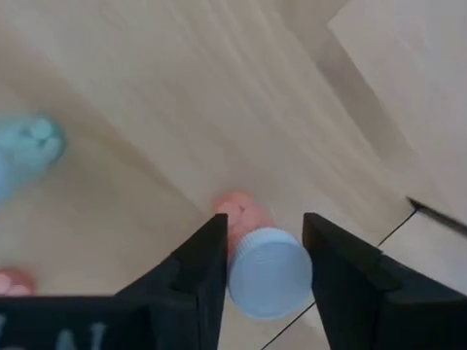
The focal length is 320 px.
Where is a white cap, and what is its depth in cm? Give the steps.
Location: (269, 283)
Opposite edges: (267, 319), (274, 227)
Span in pixels = √((274 − 267)² + (319 − 227)²) = 92 px
Actual span ≈ 2.7 cm
Depth = focal length × actual span ÷ span in pixels = 320 × 2.7 ÷ 92 = 9.4 cm
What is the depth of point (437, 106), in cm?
21.8
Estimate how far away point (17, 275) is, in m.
0.14
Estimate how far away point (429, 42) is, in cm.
20.5
